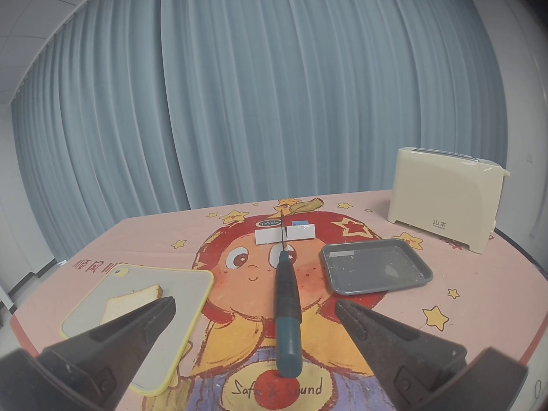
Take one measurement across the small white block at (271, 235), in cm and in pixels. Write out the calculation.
Actual size: about 5.0 cm
Endpoints: (255, 237), (281, 234)
Apparent size = sqrt((281 - 255)^2 + (237 - 234)^2) = 26 px
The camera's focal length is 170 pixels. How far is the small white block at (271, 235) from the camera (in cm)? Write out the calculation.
Depth = focal length * actual size / apparent size = 170 * 5.0 / 26 = 32.7 cm
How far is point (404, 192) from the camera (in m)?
0.27
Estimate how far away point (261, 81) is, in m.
0.79
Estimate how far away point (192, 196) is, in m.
1.06
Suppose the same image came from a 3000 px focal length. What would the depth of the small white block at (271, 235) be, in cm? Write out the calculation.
Depth = focal length * actual size / apparent size = 3000 * 5.0 / 26 = 576.9 cm
